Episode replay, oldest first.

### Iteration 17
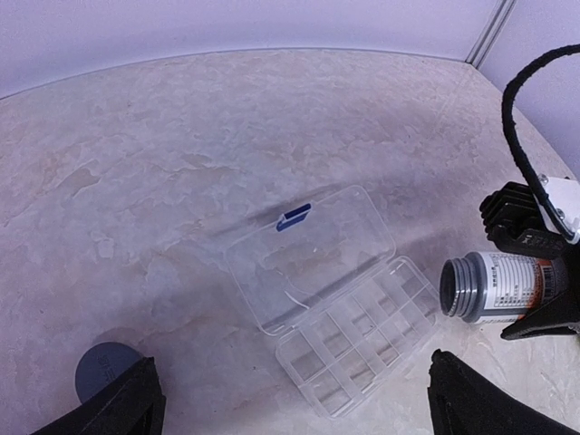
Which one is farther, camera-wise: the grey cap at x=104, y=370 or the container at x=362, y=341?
the container

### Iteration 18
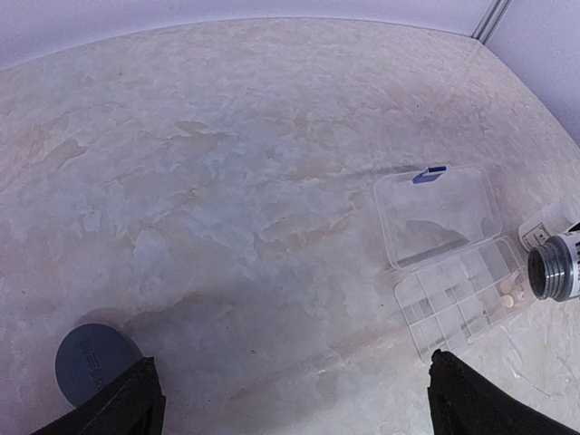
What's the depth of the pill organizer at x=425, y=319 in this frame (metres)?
0.204 meters
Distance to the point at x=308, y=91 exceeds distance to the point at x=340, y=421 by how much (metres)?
0.148 meters
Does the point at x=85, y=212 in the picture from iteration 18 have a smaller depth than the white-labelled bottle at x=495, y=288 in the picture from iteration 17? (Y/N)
N

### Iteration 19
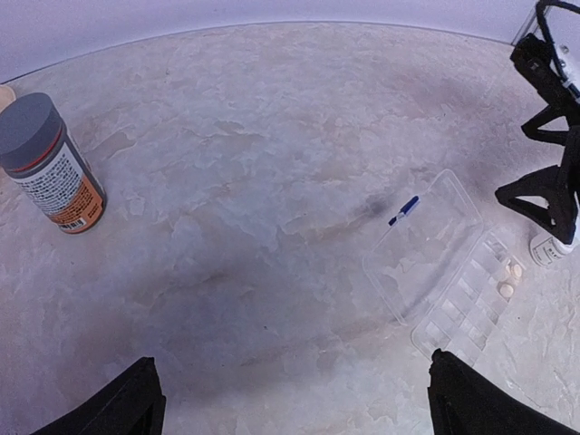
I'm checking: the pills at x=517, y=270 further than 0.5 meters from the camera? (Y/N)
N
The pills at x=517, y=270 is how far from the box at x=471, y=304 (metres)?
0.072 meters
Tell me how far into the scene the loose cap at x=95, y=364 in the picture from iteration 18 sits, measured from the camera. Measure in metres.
0.135 meters
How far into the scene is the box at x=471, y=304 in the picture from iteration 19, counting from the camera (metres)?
0.231 meters
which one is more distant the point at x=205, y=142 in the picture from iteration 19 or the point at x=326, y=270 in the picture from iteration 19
the point at x=205, y=142 in the picture from iteration 19
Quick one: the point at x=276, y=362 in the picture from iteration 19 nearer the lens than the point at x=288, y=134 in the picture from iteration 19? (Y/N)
Y
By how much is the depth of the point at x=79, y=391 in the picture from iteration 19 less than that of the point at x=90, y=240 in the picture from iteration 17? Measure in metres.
0.048 meters
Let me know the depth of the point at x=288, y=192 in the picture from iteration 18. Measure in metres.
0.237 meters
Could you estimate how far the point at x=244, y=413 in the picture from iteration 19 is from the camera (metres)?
0.178 meters
